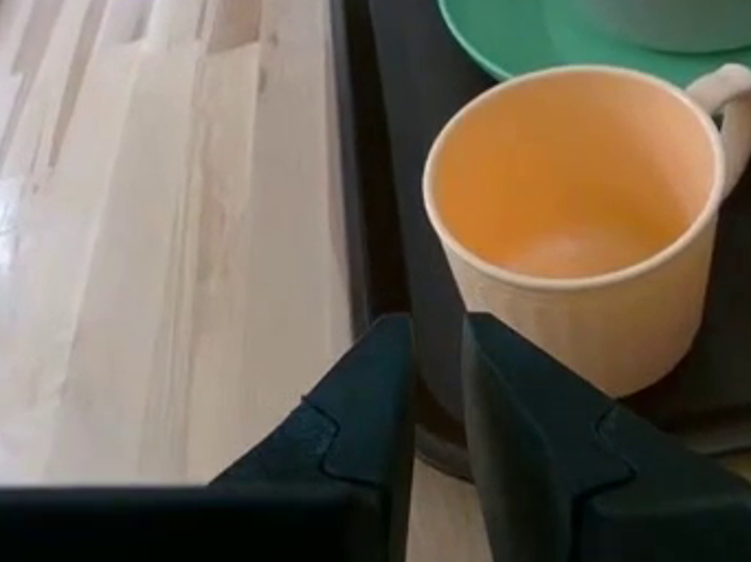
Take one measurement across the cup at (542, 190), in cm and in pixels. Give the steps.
Real size ≈ 8.6 cm
Edges: (428, 156), (712, 241)
Apparent size = sqrt((712 - 428)^2 + (241 - 156)^2) = 296 px
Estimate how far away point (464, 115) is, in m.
0.230
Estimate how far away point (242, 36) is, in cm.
47.8
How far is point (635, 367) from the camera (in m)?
0.231
